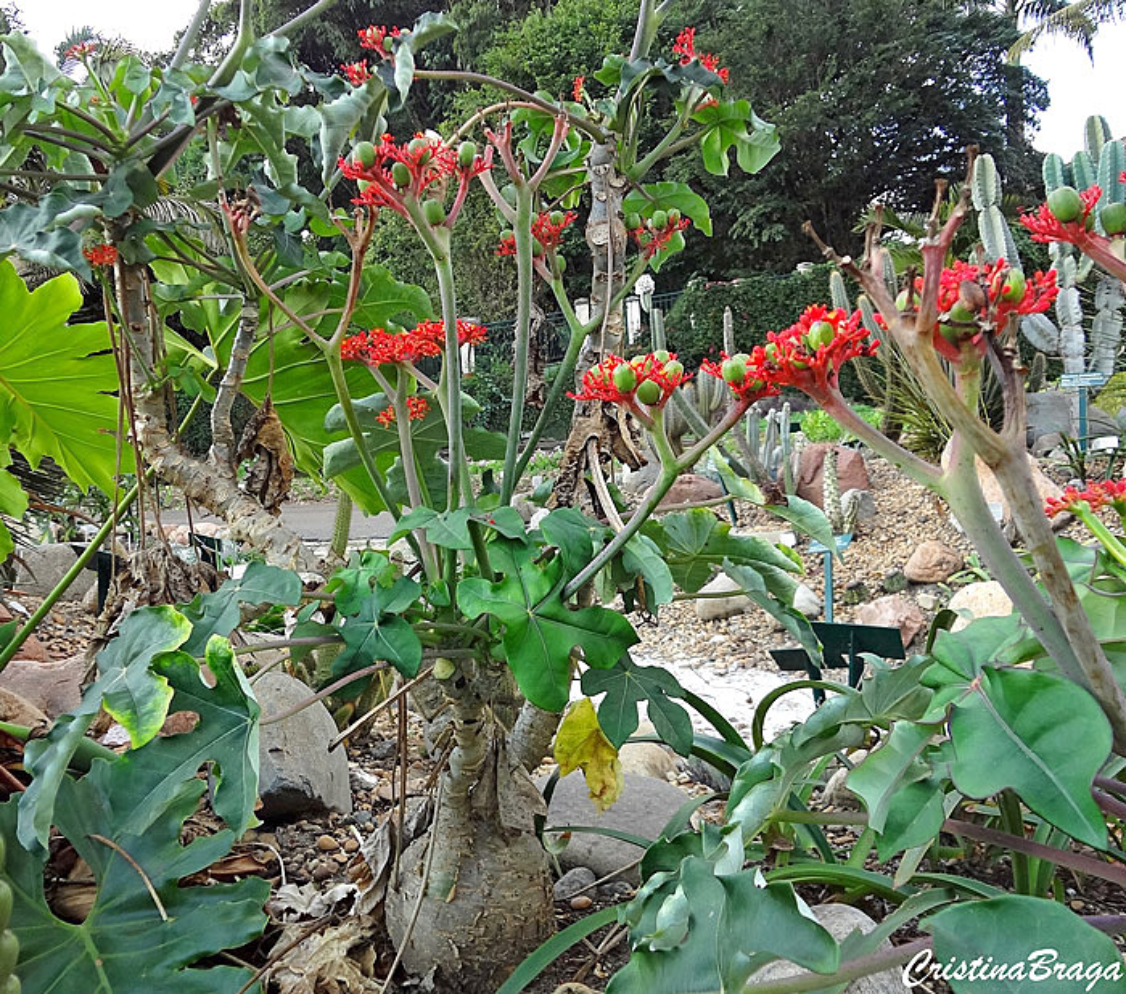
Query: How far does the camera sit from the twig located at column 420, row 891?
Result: That's 34.2 inches.
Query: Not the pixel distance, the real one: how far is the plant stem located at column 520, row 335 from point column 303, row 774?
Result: Straight line: 17.6 inches.
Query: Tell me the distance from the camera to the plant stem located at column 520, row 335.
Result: Close to 34.6 inches.
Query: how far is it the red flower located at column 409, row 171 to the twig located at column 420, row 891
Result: I get 17.5 inches.
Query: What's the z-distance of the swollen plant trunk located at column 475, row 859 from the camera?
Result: 34.4 inches or so.
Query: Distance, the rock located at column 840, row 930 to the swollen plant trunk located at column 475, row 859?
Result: About 9.0 inches, straight-line.
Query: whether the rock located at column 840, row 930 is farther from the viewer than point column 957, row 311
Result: Yes
